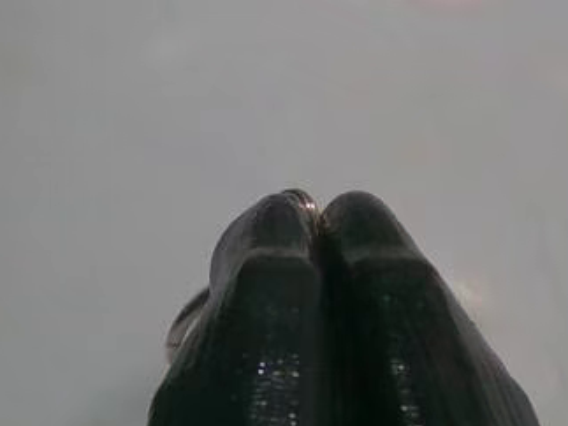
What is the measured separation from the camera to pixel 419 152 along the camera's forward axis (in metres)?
0.229

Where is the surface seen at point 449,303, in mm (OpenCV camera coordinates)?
(16, 9, 71)

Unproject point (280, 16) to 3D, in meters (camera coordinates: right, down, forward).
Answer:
(-0.002, -0.088, 0.318)

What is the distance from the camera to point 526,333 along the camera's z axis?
172mm

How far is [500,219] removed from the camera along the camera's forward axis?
20.2 cm

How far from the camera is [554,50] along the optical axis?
10.55 inches

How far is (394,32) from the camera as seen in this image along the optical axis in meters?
0.294

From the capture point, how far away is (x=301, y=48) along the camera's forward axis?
29.2cm

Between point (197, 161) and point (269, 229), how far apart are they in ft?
0.511

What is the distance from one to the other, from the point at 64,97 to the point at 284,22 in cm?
10.1

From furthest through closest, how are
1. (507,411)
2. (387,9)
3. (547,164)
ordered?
(387,9) > (547,164) > (507,411)

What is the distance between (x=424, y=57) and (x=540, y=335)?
0.451 ft

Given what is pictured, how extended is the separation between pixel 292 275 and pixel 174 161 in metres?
0.174

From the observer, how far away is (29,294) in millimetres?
200

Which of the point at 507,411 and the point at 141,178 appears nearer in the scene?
the point at 507,411

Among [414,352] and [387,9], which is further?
[387,9]

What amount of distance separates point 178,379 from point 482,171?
0.560 ft

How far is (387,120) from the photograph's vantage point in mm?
245

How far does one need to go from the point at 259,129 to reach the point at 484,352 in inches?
7.43

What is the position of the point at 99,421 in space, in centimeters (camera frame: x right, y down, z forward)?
(-4.3, 4.8, 16.5)

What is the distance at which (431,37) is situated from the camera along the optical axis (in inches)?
11.27

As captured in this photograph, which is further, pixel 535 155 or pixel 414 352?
pixel 535 155

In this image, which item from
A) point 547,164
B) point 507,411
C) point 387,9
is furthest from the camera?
point 387,9
